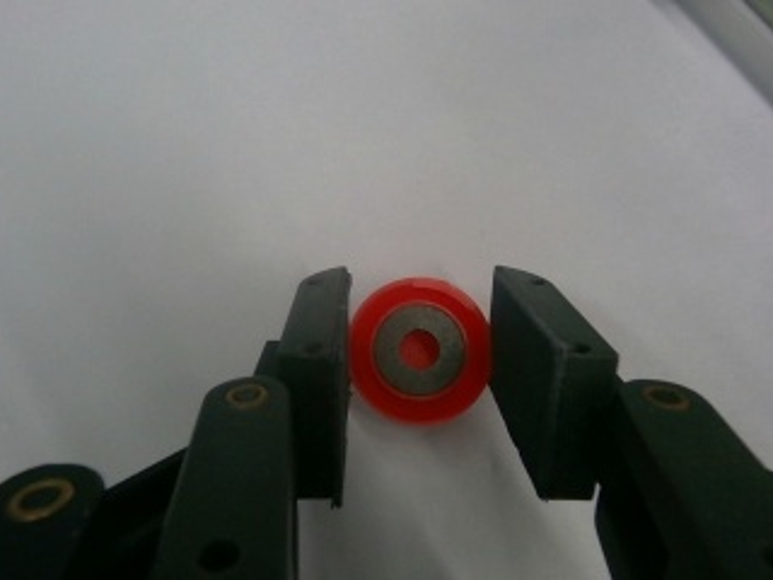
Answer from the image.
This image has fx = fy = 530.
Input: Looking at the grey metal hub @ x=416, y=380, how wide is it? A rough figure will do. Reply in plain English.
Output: Just about 16 mm.
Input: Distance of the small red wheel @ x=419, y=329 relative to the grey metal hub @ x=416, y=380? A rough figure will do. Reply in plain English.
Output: I'd say 9 mm.
